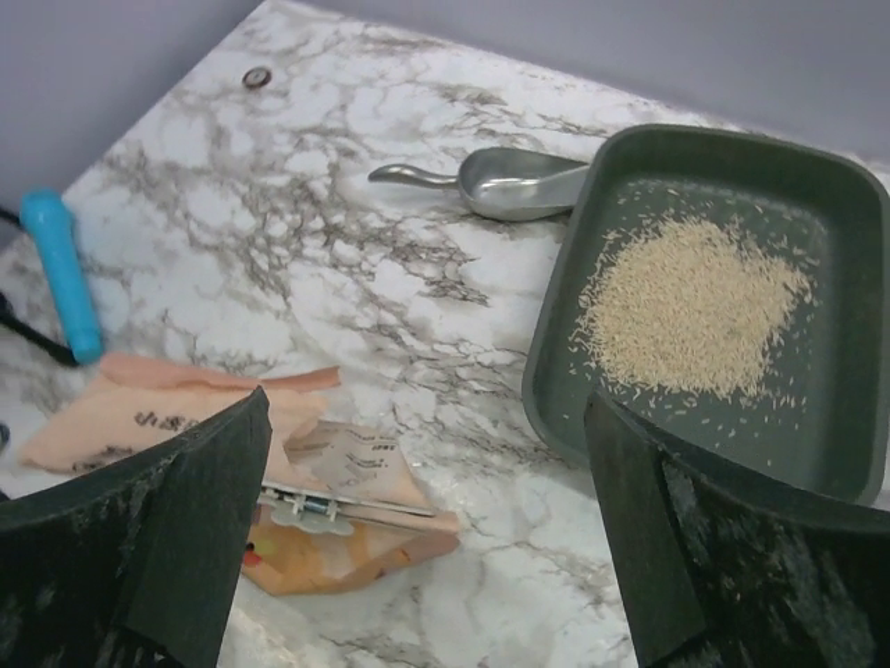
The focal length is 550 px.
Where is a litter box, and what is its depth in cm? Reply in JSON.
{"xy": [821, 441], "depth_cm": 43.1}
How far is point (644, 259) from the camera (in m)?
0.526
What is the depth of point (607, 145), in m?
0.526
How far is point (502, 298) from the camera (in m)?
0.534
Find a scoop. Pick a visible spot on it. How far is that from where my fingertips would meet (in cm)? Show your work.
Where the fingertips would meet: at (426, 409), depth ≈ 14.9 cm
Scoop: at (505, 184), depth ≈ 58.4 cm
Ahead = object depth − fingertip depth = 58.4 − 14.9 = 43.5 cm
Right of the fingertips ≈ 6.7 cm
Down from the fingertips ≈ -18.3 cm
Straight-line distance = √(ahead² + right² + down²) = √(43.5² + 6.7² + (-18.3)²) = 47.7 cm
